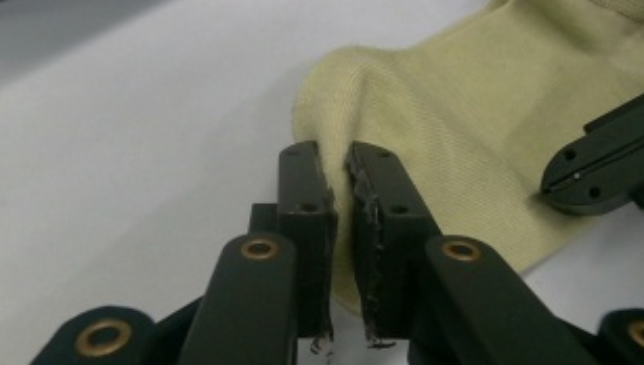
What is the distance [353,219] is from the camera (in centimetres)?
9.9

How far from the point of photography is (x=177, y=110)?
142 mm

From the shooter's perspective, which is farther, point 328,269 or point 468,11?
point 468,11

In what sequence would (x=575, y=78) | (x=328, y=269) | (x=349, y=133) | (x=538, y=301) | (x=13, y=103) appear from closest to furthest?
(x=538, y=301) → (x=328, y=269) → (x=349, y=133) → (x=13, y=103) → (x=575, y=78)

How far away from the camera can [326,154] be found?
10.6 cm

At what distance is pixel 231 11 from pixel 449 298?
0.134 meters

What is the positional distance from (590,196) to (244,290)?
0.103 metres

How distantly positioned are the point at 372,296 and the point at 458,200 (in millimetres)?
50

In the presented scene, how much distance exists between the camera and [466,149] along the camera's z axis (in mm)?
128

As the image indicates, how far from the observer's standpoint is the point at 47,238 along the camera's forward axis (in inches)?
4.65

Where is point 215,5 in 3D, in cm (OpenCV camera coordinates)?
(-3.8, -6.3, 16.2)

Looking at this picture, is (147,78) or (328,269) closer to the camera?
(328,269)

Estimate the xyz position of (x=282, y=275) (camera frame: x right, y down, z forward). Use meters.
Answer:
(-0.006, 0.014, 0.069)

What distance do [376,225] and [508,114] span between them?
0.095 metres

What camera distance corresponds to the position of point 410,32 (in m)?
0.172

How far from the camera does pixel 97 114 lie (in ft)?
0.447

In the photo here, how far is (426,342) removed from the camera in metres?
0.079

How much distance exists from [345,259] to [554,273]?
0.075m

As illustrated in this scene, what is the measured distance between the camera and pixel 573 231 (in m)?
0.142

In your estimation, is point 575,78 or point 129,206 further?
point 575,78

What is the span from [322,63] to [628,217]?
11.4 cm

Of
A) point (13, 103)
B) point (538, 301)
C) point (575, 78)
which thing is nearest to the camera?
point (538, 301)

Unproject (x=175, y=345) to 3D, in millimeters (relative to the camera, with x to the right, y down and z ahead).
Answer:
(-22, 24, 66)
